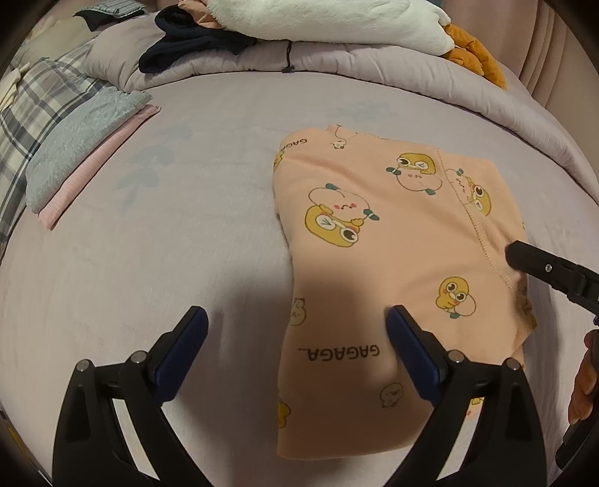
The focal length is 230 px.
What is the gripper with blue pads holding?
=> Its jaws are open and hold nothing, though one finger is over the printed fabric.
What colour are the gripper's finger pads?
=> Dark blue
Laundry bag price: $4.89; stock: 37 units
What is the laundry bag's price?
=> The laundry bag costs $4.89.
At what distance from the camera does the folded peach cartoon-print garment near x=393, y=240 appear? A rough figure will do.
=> ~129 millimetres.
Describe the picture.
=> A folded peach garment with cartoon prints lies on a pale bed between black gripper parts, with other clothes and bedding around the edges.
